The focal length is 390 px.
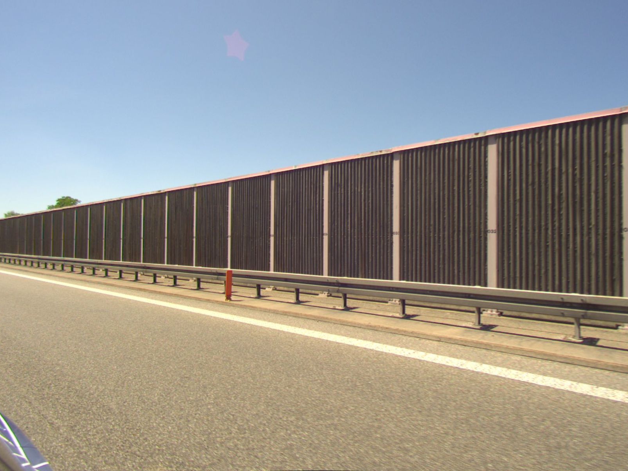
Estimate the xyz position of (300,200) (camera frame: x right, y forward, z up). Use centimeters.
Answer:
(-36, 1039, 90)

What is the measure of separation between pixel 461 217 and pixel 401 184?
151 cm

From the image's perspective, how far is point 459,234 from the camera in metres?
7.54

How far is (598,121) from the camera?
609 centimetres

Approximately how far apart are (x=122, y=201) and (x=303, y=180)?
11094 mm

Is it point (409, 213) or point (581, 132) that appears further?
point (409, 213)

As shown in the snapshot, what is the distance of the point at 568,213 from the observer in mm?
6300

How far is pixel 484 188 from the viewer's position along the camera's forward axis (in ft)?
23.9

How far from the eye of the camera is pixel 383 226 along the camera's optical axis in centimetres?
869

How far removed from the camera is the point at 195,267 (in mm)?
11289

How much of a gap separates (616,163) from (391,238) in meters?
4.11

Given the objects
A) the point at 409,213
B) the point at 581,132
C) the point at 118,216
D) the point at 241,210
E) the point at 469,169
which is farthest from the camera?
the point at 118,216

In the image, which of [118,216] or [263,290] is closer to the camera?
[263,290]

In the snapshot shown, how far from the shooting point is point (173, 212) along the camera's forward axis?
14704 mm

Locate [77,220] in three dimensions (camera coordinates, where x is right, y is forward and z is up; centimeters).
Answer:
(-1288, 2149, 79)

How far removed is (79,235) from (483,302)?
21.6m

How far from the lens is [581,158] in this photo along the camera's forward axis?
6250mm

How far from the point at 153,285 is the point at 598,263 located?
11554 millimetres

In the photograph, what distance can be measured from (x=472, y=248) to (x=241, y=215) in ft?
23.1

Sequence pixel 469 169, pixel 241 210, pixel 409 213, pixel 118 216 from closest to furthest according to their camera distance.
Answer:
pixel 469 169, pixel 409 213, pixel 241 210, pixel 118 216

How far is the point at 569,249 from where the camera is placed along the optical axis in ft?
20.7

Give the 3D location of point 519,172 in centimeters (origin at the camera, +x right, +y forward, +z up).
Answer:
(363, 684, 108)

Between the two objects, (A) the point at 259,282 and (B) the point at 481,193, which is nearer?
(B) the point at 481,193
